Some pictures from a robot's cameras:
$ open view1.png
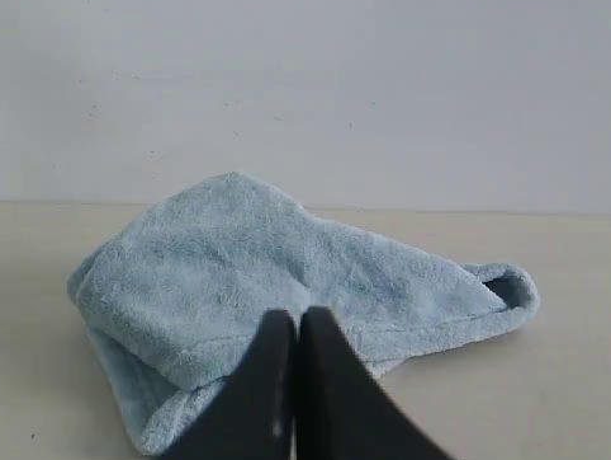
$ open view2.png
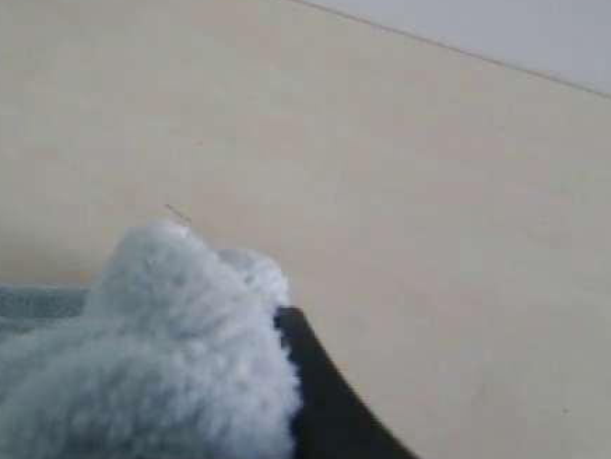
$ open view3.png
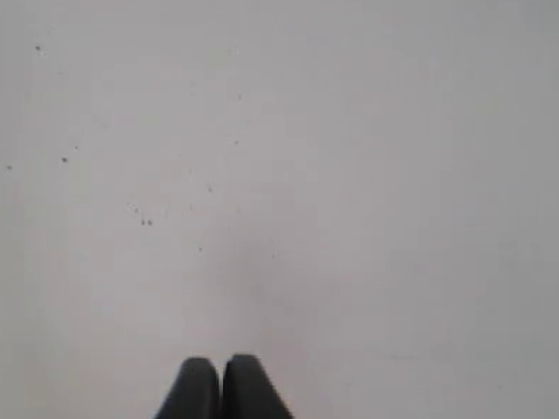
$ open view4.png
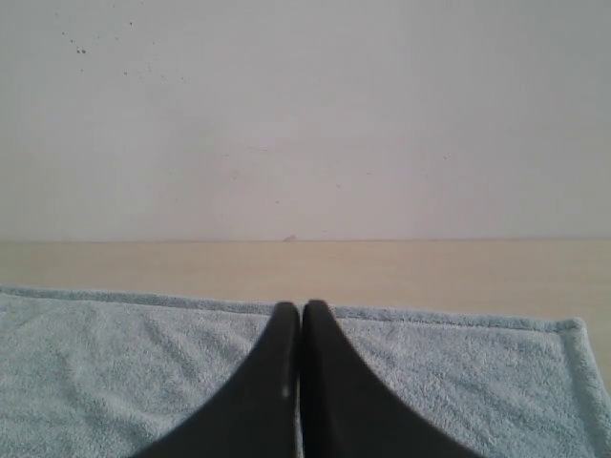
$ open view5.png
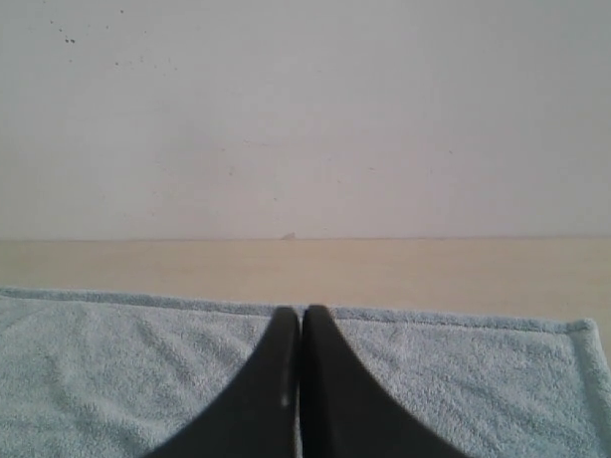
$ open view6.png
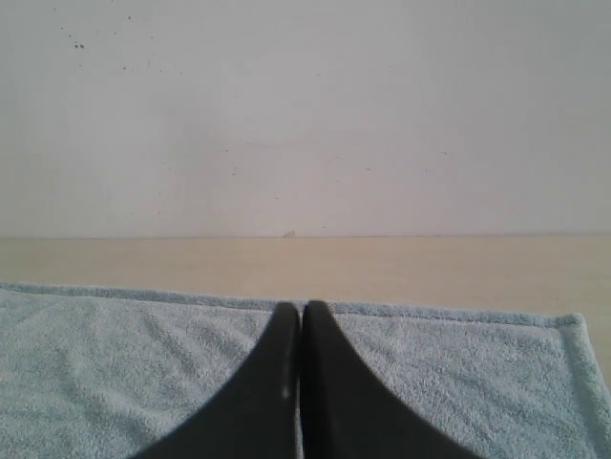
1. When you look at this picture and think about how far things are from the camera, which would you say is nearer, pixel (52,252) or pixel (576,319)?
pixel (576,319)
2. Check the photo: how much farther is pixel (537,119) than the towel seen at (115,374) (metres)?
roughly 0.100 m
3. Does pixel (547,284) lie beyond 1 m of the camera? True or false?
false
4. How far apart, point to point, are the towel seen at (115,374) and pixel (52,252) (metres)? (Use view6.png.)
roughly 0.412 m
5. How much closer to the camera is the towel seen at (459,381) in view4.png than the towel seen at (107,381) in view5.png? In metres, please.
0.069 m
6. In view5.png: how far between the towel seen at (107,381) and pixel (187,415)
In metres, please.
roughly 0.108 m
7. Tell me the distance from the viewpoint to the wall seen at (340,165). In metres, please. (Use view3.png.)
roughly 0.657 m
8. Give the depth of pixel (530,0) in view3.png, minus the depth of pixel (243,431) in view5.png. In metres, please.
0.504 m
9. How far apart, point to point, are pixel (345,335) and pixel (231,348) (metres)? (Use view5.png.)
roughly 0.117 m
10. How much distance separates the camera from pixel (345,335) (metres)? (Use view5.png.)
roughly 0.503 m
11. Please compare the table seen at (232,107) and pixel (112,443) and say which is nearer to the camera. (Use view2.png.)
pixel (112,443)
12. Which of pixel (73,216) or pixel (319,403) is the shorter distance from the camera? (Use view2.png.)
pixel (319,403)
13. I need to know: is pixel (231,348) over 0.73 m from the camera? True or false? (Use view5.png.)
false
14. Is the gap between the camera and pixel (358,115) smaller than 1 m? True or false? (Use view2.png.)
true
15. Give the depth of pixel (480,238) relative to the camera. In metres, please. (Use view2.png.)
roughly 0.523 m
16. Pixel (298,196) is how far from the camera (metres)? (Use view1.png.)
roughly 0.696 m
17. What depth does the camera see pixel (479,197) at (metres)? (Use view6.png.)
roughly 0.637 m
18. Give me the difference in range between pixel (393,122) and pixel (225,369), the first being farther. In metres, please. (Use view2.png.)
roughly 0.461 m
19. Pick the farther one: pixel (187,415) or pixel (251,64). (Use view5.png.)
pixel (251,64)
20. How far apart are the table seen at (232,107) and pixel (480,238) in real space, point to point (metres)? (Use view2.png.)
roughly 0.213 m
